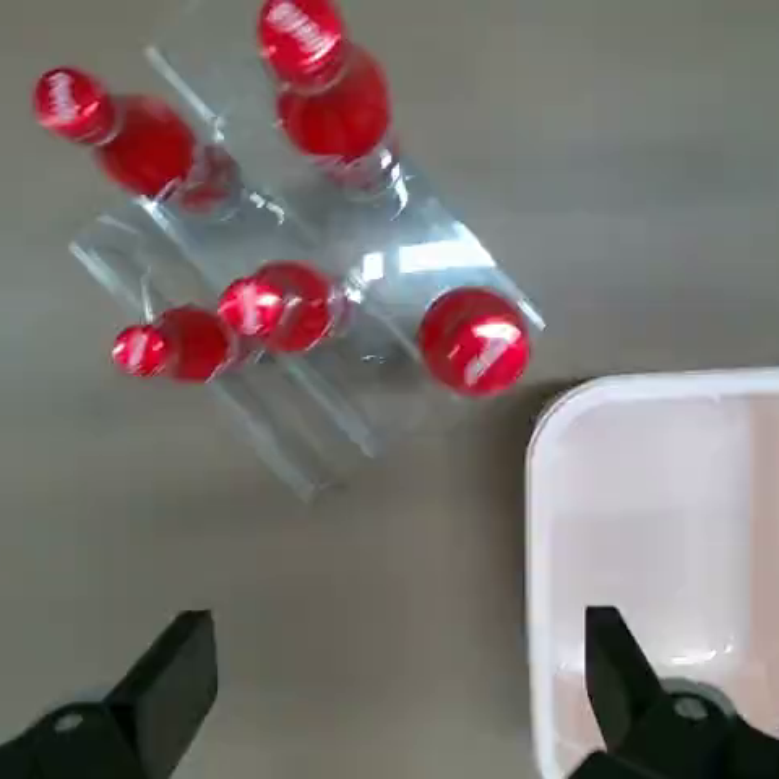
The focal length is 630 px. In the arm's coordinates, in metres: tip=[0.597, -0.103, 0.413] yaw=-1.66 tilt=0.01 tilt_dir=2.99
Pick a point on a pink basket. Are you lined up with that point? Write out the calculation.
Pink basket: at (544, 440)
Where the gripper would land: (432, 396)
Gap right in the picture ≈ 0.076 m
Gap up in the picture ≈ -0.012 m
Picture right, in the arm's axes = (cos(yaw), sin(yaw)) = (cos(-1.66), sin(-1.66)) = (-0.089, -0.996)
Picture up, in the arm's axes = (-sin(yaw), cos(yaw)) = (0.996, -0.089)
Move = gap right × picture right + gap up × picture up = 0.076 × (-0.089, -0.996) + (-0.012) × (0.996, -0.089) = (-0.019, -0.075) m
Goal = tip + move = (0.597, -0.103) + (-0.019, -0.075) = (0.578, -0.178) m
Length of the move = √((-0.019)² + (-0.075)²) = 0.077 m
Lined up (within 0.02 m)? 0.077 ≥ 0.02, so no
